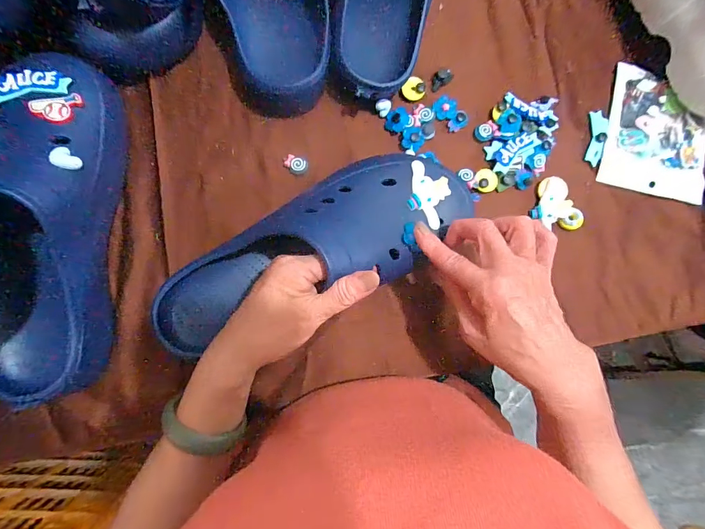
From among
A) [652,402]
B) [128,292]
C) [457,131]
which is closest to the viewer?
[128,292]

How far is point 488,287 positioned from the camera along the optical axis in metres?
0.261

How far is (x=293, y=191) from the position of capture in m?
0.373

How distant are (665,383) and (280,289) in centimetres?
135.2

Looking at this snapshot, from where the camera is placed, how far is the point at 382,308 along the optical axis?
0.364 meters

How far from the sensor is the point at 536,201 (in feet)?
1.286

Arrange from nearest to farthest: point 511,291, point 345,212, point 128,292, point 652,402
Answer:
point 511,291 → point 345,212 → point 128,292 → point 652,402

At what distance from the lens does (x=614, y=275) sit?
395mm

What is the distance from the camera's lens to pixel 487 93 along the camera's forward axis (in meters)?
0.400

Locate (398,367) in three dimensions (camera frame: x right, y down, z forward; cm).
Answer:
(4.5, 10.1, 35.7)

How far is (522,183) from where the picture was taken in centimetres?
39.0

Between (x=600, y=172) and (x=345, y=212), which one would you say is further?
(x=600, y=172)

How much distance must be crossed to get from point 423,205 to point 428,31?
0.740ft

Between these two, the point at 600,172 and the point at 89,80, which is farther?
the point at 600,172

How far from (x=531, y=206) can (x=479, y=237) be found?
0.158 metres

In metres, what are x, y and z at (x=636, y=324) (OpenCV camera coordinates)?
(0.306, 0.065, 0.392)

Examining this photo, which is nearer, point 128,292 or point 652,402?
point 128,292

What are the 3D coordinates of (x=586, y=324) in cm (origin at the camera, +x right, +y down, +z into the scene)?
(25.6, 6.6, 39.8)

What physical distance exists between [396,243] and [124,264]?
26.0 centimetres

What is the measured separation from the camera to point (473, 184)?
379 mm

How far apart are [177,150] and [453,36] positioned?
0.323 meters

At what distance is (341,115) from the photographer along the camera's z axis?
0.380 meters

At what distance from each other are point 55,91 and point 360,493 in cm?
37.6
